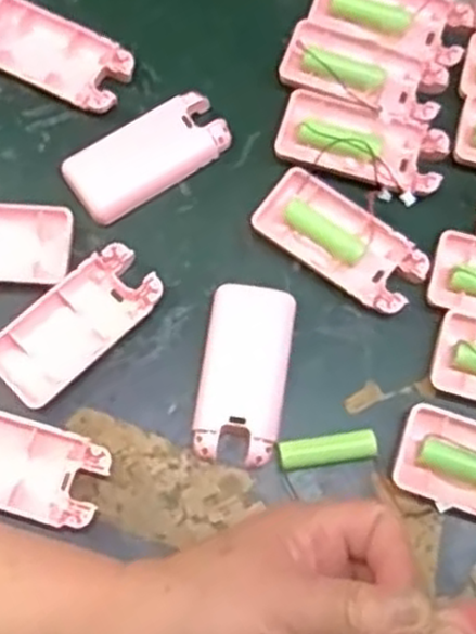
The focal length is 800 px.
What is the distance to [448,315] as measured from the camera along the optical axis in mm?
435

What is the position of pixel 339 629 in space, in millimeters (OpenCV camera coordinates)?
(37, 113, 290)

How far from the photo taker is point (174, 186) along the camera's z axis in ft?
1.52

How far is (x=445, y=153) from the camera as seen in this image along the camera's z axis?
46.6 cm

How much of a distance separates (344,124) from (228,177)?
0.07 metres

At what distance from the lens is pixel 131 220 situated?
0.46 m

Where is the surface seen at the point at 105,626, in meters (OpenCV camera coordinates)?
(-0.049, 0.113, 0.292)

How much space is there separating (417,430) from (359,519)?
10.5 centimetres

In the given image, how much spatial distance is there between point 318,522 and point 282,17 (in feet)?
1.04

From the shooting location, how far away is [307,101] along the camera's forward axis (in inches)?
18.56

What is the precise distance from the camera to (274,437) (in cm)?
41.1

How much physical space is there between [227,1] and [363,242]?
18.1 centimetres

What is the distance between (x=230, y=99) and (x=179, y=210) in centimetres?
7.7

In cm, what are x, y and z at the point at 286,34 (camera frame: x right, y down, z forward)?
(2.9, -17.2, 48.6)

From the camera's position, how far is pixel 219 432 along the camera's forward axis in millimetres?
406

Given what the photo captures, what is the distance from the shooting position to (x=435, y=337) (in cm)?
43.7

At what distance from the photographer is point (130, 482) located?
411 millimetres
